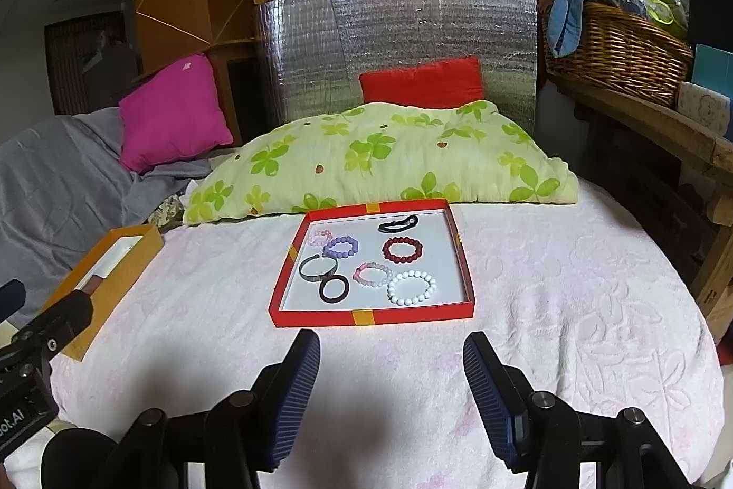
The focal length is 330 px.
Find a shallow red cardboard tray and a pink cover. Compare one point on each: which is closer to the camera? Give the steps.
Shallow red cardboard tray: pixel (451, 311), depth ≈ 38.7 cm
Pink cover: pixel (173, 118), depth ≈ 76.3 cm
Depths: 38.7 < 76.3
Answer: shallow red cardboard tray
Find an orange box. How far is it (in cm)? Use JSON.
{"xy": [126, 270], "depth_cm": 50.8}
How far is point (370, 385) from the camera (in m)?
0.33
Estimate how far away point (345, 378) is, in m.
0.34
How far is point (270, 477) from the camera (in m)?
0.25
